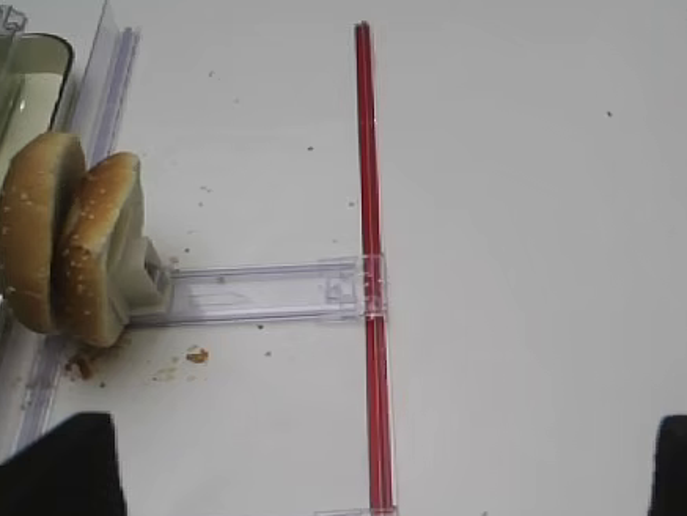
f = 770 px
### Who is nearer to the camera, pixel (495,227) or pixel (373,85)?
pixel (495,227)

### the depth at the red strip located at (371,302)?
40.2 cm

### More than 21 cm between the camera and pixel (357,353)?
yes

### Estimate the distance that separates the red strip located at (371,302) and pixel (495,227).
8.6 cm

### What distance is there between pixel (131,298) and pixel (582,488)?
23.1 cm

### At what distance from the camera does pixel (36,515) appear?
9.6 cm

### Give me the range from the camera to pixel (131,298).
38.5 cm

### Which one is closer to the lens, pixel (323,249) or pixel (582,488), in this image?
pixel (582,488)

